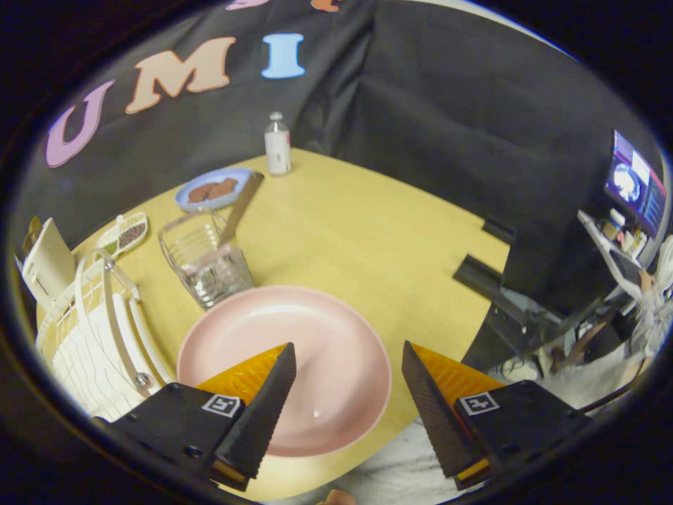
> How far off is the spot at pixel (348, 180) from whoever took this picture (metres)?
0.59m.
> which of the spot at pixel (430, 416) and the spot at pixel (388, 296) does the camera see from farther away
The spot at pixel (388, 296).
> i need the depth for the spot at pixel (260, 346)
Give it in metres.
0.22m.
> Work out how far the spot at pixel (430, 221) is from the camera's viewpoint. Give it in metres.
0.46m.
> What's the camera depth reading for the spot at pixel (441, 332) (metres)?
0.25m.
> Distance of the spot at pixel (414, 318) from the lens (metres)?
0.27m.
